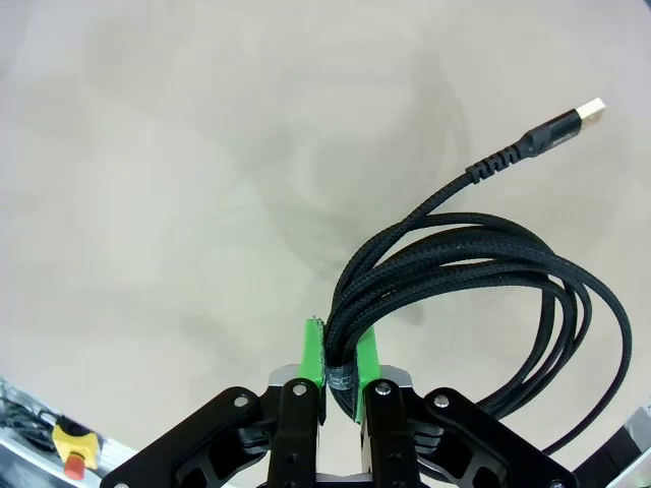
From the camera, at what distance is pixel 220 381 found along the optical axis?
26.5 centimetres

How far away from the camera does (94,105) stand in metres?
0.17

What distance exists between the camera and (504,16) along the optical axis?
0.16 metres

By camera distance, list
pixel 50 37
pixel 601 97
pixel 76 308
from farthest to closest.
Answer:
pixel 76 308 > pixel 601 97 > pixel 50 37

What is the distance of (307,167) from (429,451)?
6.08 inches

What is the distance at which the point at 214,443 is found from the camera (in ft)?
0.28

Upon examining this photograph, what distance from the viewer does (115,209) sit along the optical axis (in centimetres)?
20.2

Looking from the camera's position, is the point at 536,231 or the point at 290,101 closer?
the point at 290,101

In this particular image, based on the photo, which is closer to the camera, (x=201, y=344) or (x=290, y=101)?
(x=290, y=101)

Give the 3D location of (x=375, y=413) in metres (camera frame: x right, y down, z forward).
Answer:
(0.013, 0.043, 0.091)

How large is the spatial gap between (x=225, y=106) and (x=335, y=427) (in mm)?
262

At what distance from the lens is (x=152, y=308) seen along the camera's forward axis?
9.20 inches

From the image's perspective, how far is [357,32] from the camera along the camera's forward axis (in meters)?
0.17

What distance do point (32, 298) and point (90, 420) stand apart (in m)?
0.15

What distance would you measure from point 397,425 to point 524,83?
20.1 centimetres

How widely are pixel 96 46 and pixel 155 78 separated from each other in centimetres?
4.8

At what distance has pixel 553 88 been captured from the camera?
0.18 metres

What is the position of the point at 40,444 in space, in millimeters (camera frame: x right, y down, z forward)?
(-574, 387, 497)

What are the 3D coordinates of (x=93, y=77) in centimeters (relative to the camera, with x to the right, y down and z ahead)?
(-13.7, -10.2, 16.7)

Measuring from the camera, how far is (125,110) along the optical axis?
0.18 metres

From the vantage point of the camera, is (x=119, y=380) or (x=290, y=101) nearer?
(x=290, y=101)

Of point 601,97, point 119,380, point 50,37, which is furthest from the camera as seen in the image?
point 119,380

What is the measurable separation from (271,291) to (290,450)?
15.7cm
